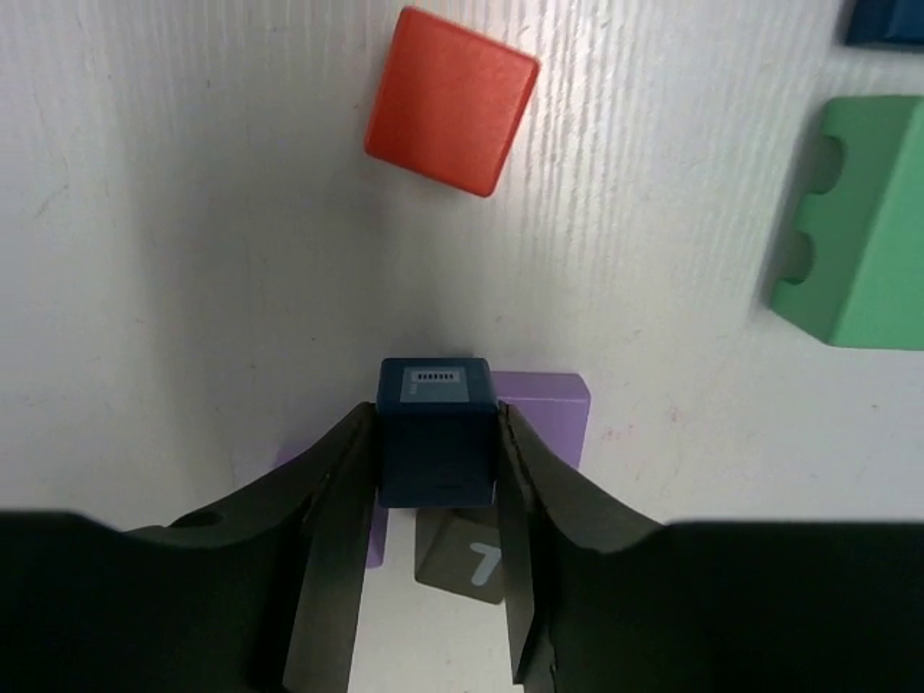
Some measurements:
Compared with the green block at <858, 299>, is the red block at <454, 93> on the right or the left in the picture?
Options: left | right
left
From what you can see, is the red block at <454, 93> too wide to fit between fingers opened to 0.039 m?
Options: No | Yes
No
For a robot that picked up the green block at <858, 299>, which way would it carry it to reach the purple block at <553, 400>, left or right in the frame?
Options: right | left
left
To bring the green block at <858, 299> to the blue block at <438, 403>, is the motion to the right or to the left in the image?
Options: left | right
left
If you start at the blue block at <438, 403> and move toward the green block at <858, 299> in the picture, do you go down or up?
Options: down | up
up
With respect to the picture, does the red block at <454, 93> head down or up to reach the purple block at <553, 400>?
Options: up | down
down
